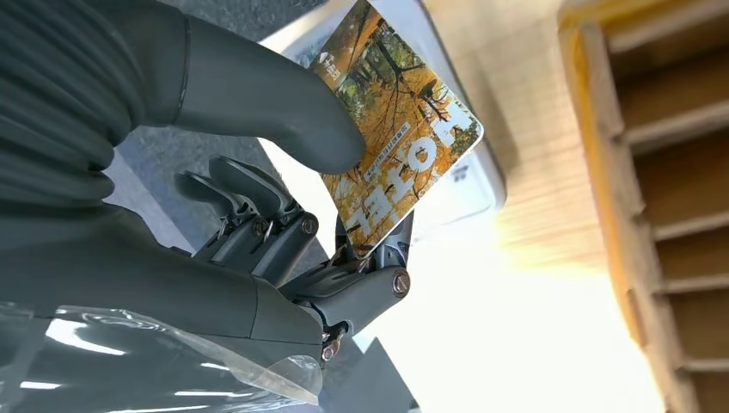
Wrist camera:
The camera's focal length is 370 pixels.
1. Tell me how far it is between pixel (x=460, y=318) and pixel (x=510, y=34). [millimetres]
Estimated: 195 mm.
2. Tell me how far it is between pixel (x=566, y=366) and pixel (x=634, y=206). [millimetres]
Estimated: 205 mm.
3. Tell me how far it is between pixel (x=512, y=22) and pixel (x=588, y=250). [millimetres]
Estimated: 137 mm.
